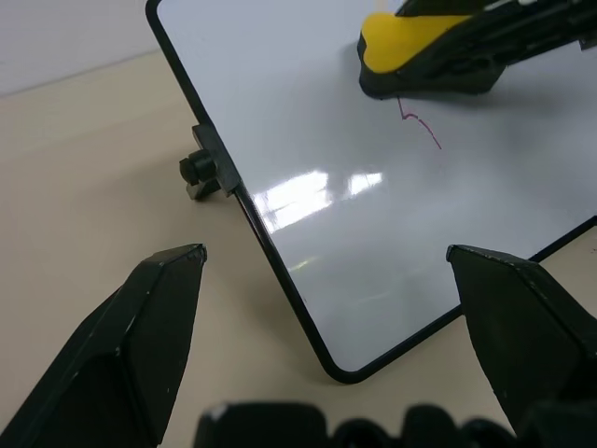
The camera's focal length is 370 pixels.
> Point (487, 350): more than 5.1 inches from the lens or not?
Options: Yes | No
No
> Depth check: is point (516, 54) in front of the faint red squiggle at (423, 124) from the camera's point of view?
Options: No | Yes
Yes
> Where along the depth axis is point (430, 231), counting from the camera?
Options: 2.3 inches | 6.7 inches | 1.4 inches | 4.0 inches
6.7 inches
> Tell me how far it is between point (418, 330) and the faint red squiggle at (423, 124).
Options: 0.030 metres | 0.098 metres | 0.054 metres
0.098 metres
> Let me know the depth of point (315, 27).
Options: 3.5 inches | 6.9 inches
6.9 inches
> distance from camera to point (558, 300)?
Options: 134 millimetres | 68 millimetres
68 millimetres
